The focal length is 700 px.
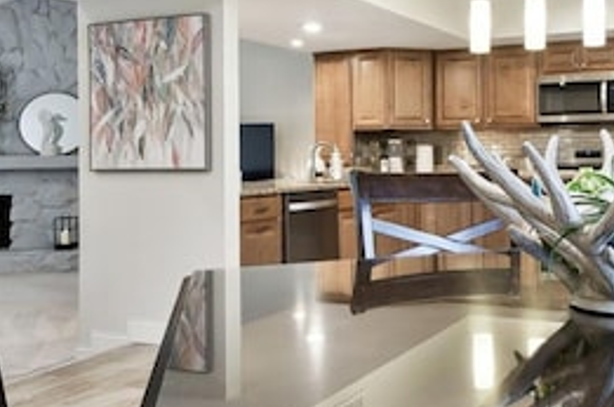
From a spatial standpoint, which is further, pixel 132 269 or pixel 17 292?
pixel 17 292

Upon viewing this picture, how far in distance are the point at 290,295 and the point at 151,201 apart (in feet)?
9.89

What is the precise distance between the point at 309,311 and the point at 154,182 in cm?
317

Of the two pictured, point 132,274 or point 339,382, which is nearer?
point 339,382

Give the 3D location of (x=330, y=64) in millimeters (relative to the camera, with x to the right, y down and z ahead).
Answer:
(228, -1241, 6309)

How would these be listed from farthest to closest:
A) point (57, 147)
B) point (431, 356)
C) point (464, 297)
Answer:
1. point (57, 147)
2. point (464, 297)
3. point (431, 356)

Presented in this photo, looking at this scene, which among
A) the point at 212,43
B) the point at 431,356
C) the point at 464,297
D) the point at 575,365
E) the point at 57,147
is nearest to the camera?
the point at 575,365

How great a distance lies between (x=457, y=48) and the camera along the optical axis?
589cm

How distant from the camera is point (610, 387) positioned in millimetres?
702

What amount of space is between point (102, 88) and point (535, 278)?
3519 millimetres

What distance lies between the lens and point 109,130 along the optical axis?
4491 mm

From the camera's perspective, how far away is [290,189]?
201 inches

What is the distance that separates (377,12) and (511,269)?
3.24 meters

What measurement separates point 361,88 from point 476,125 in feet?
3.51

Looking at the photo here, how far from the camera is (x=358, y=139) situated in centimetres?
645

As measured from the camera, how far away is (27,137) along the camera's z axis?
28.8ft

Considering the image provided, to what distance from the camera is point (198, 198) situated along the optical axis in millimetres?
4166

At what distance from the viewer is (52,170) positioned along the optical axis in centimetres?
857

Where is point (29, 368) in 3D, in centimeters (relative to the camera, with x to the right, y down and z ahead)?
(-136, 82, 420)

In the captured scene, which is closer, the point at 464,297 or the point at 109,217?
the point at 464,297

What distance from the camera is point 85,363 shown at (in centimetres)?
415

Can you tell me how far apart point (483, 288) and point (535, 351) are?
533 millimetres

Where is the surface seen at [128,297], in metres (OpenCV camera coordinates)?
(-0.96, 0.52, 4.49)
